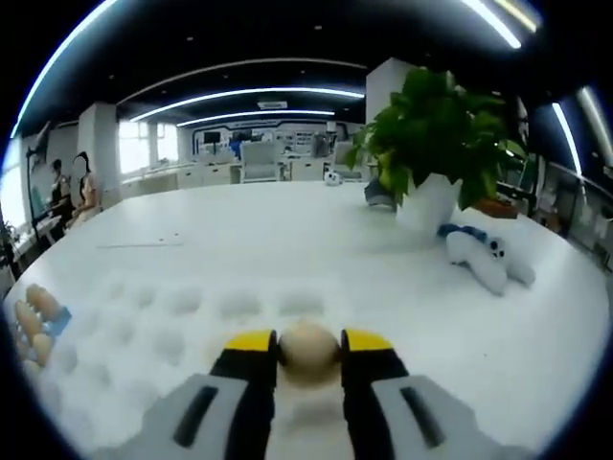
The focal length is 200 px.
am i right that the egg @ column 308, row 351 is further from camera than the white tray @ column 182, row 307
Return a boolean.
false
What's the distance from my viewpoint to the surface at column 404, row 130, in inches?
about 10.3 in
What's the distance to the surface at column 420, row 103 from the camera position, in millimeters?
about 241 mm
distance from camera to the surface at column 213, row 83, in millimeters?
about 3025 mm
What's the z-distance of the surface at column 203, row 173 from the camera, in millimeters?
about 2160 mm
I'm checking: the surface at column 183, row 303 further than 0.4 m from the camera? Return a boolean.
false
